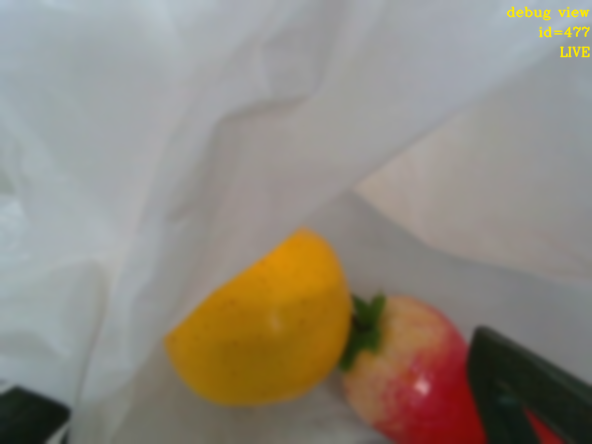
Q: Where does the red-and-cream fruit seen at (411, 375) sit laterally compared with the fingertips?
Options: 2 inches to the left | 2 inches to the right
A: 2 inches to the right
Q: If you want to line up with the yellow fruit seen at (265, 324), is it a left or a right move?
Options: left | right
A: left
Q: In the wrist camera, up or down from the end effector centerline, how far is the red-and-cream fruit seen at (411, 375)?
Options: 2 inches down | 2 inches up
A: 2 inches down
